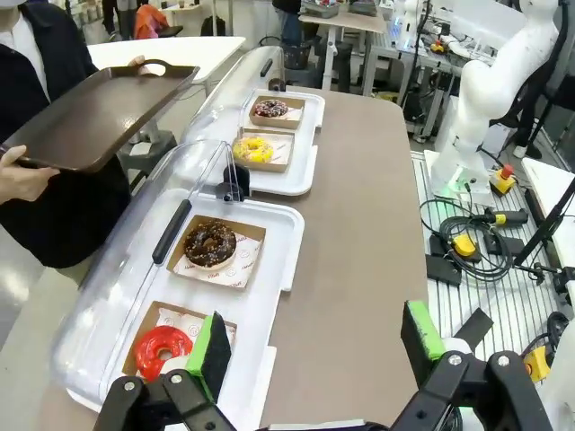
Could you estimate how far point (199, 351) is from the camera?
0.112 metres

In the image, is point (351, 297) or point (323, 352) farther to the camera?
point (351, 297)

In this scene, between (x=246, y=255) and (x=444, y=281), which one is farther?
(x=444, y=281)

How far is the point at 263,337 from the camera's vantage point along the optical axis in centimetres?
47.0

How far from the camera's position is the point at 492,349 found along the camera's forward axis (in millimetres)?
607

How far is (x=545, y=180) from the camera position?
90.4 centimetres

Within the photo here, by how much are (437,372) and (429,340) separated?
0.021m

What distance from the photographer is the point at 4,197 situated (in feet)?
1.193

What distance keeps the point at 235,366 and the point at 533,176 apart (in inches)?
43.85

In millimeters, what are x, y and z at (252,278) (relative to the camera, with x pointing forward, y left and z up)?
(537, 56, -98)

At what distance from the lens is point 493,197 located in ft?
3.081

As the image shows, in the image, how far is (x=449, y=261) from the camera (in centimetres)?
75.1

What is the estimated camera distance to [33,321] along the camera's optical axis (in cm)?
126.9

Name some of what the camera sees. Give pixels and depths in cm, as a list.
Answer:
- red donut (163, 349): 42.4 cm

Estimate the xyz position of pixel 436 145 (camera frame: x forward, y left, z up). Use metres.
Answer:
(2.338, -1.176, 0.589)

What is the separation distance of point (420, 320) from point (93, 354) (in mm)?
494

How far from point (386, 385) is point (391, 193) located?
1.395 ft

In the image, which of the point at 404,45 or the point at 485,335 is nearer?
the point at 485,335
